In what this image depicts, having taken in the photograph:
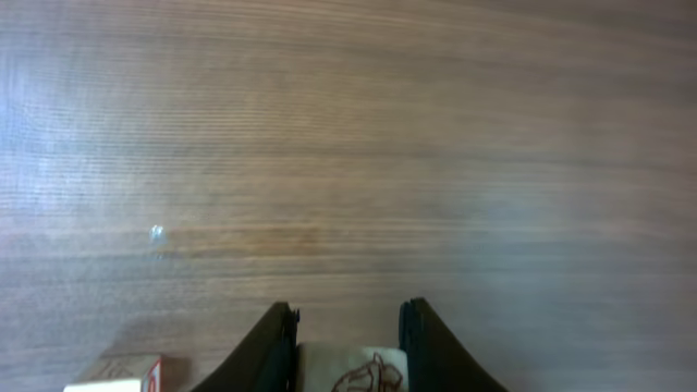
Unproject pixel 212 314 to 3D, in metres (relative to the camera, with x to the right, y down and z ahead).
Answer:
(-0.072, 0.062, 0.186)

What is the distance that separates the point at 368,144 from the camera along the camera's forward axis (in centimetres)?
20.7

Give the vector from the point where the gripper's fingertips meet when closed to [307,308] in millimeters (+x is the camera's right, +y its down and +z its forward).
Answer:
(-22, 29, 101)

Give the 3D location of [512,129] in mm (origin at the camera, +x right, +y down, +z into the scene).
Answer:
(105, -44, 226)

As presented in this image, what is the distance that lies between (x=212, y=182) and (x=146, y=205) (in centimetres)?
3.5

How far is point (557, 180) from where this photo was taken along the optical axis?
23.2 centimetres

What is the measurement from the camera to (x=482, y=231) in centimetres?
22.0

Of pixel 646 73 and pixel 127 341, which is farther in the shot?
pixel 646 73

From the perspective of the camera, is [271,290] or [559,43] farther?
[559,43]

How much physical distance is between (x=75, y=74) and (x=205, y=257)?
113 millimetres

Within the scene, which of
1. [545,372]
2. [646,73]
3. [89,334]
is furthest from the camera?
[646,73]

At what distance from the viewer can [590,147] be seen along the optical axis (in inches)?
9.38

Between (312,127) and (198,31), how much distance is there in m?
0.08

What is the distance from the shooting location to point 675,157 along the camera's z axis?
0.25 meters

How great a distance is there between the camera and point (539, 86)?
23.2cm

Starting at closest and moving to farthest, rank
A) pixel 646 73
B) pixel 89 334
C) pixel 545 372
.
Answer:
pixel 89 334 < pixel 545 372 < pixel 646 73

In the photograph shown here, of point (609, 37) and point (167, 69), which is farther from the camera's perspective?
point (609, 37)

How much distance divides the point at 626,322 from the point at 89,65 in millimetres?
362

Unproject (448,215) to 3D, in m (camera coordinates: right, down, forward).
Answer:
(0.060, 0.011, 0.215)

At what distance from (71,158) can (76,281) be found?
62 millimetres

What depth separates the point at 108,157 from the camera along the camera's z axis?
17.9cm

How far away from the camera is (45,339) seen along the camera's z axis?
0.17 m

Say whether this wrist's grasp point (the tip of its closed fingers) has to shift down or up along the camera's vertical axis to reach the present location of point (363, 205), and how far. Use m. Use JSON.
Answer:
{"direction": "up", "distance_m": 0.029}

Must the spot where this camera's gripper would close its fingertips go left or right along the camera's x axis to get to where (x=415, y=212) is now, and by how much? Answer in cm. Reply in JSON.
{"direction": "right", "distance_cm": 4.0}

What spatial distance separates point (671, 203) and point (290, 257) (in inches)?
10.65

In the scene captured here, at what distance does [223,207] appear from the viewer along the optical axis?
7.45 inches

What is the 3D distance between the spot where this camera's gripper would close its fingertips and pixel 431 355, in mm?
33
